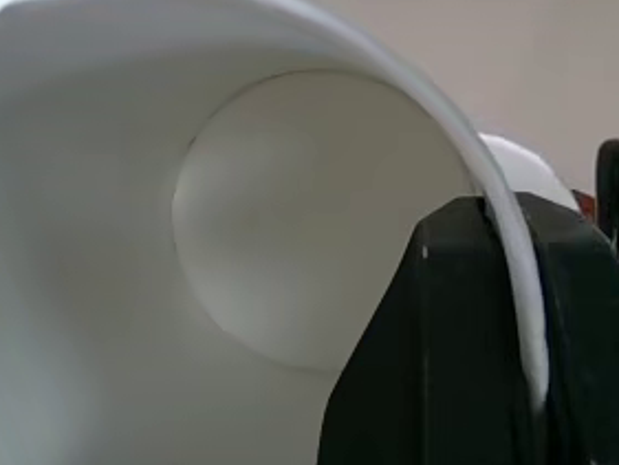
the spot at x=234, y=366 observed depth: 14.5 cm
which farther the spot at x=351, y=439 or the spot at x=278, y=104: the spot at x=278, y=104
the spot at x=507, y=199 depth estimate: 7.2 cm
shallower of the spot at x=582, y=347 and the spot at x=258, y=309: the spot at x=582, y=347
